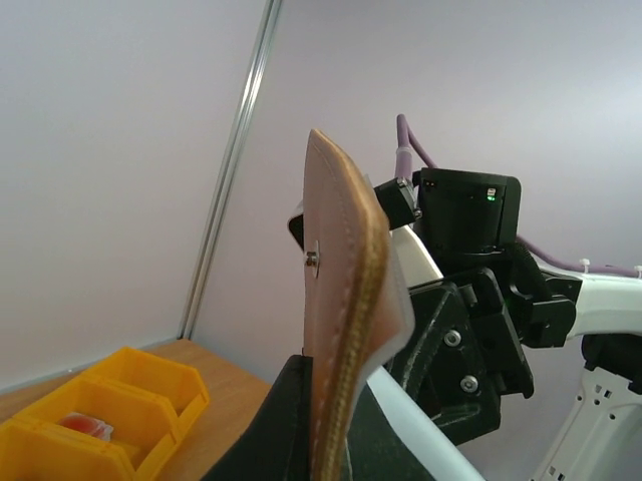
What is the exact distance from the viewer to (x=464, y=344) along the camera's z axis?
176 millimetres

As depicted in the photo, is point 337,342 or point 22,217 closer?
point 337,342

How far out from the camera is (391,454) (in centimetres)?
5.4

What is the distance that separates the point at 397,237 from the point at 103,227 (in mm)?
676

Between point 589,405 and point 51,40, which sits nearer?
point 589,405

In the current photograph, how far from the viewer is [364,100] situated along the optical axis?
0.848m

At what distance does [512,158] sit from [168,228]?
720 mm

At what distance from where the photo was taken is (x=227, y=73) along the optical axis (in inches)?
34.73

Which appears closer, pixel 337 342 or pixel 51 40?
pixel 337 342

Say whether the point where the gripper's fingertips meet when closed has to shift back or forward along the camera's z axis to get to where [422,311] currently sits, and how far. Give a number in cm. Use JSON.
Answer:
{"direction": "forward", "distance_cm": 7.5}

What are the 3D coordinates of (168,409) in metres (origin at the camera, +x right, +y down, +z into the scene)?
(-0.221, 0.254, 0.576)

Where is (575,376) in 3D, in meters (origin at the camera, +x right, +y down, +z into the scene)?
(0.455, 0.245, 0.687)

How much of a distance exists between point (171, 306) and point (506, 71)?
88.5cm

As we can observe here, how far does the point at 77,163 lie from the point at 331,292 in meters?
0.705

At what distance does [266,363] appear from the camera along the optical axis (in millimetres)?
917

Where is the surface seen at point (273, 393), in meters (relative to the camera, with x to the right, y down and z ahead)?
(-0.008, 0.029, 0.072)

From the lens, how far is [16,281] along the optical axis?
60.9cm

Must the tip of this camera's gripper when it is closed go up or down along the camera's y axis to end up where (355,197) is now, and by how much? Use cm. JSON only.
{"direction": "up", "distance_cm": 4.1}

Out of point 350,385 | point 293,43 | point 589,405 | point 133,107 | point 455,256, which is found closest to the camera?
point 350,385

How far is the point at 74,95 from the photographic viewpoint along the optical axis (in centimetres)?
60.4

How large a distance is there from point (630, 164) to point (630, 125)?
0.220 feet

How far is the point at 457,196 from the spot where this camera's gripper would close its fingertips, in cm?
18.7

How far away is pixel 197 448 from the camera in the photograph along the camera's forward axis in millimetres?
614

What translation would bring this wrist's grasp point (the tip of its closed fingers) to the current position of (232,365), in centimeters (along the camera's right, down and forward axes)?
(-20.1, 26.5, 82.1)

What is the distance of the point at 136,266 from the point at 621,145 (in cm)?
93.8

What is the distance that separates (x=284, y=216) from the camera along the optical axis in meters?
0.914

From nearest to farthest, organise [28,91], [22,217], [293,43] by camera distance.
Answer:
[28,91] < [22,217] < [293,43]
